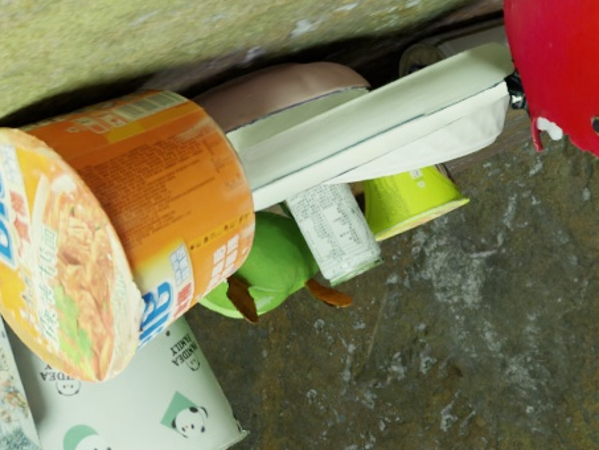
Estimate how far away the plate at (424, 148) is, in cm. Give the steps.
Edge pixels: (335, 182), (507, 98)
Actual span ≈ 16.3 cm
Span in the image = √((507 - 335)² + (182 - 98)²) = 191 px
Focal length ≈ 1210 px
Distance = focal length × actual span / span in the image = 1210 × 16.3 / 191 = 103.3 cm
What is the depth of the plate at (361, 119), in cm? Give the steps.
Edge pixels: (248, 181), (514, 68)
Actual span ≈ 20.3 cm
Span in the image = √((514 - 248)² + (181 - 68)²) = 289 px
Distance = focal length × actual span / span in the image = 1210 × 20.3 / 289 = 85.0 cm
